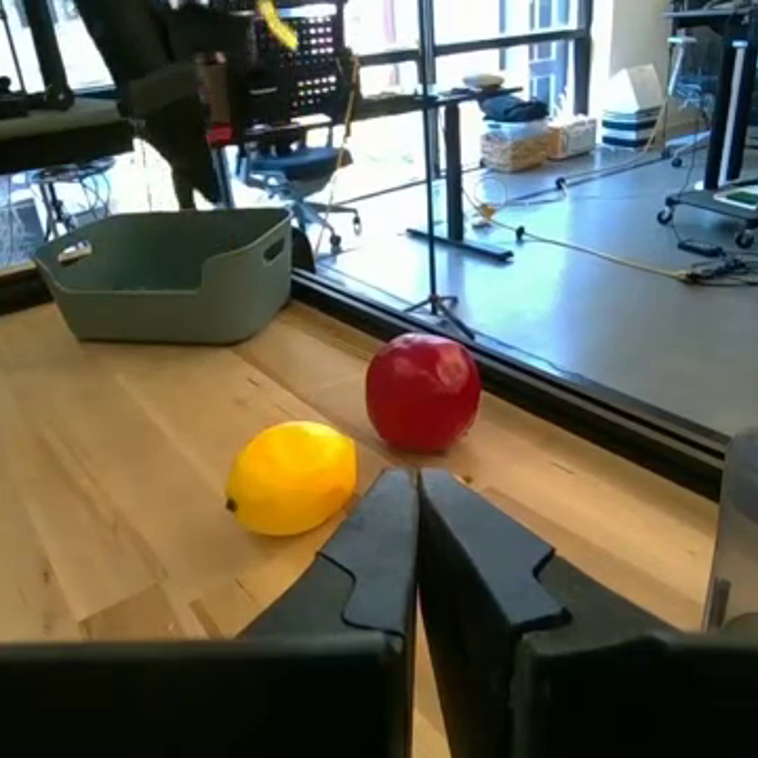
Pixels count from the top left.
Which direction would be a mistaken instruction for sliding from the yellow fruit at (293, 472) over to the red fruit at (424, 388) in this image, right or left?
left
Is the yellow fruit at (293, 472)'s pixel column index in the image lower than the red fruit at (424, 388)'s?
yes
